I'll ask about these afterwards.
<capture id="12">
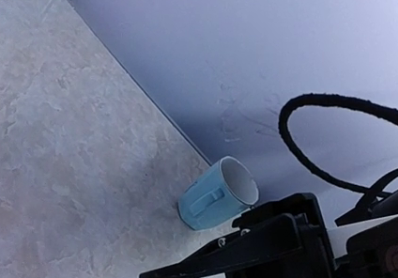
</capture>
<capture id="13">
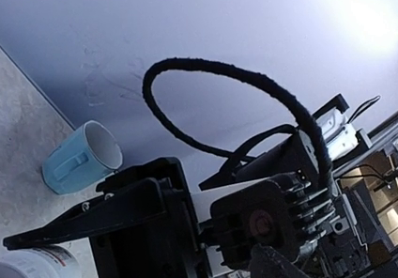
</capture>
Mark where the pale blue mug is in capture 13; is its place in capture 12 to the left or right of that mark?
right
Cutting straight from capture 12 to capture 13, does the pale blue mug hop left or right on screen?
left
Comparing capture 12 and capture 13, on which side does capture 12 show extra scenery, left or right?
left
